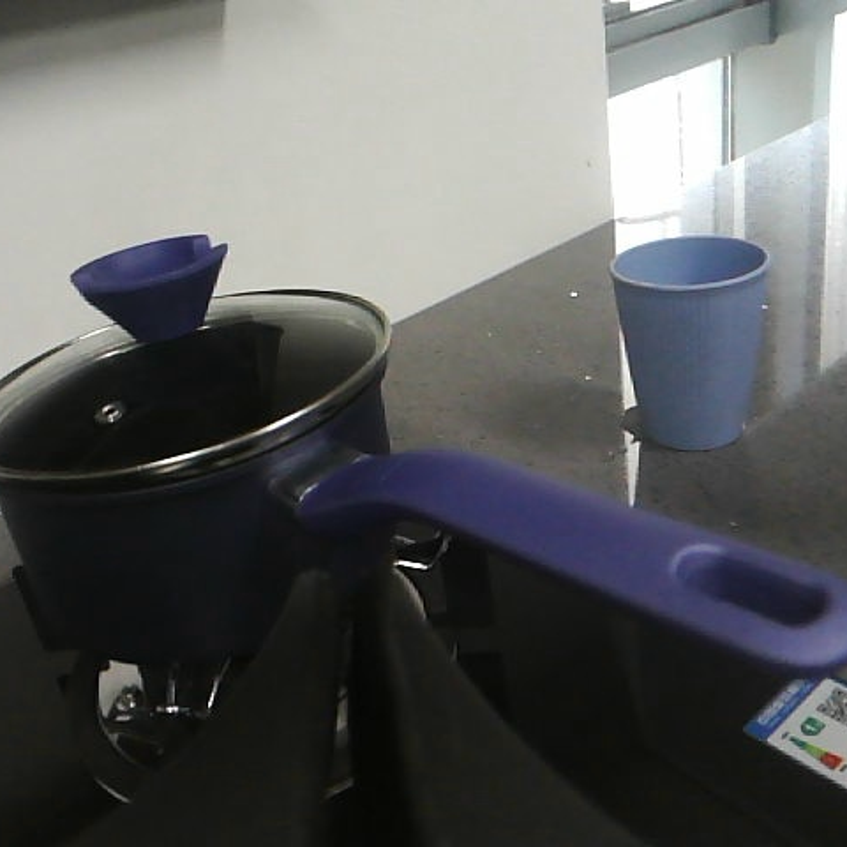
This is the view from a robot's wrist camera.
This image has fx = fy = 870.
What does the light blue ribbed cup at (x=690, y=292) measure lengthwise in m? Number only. 0.125
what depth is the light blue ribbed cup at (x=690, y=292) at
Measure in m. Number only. 0.453
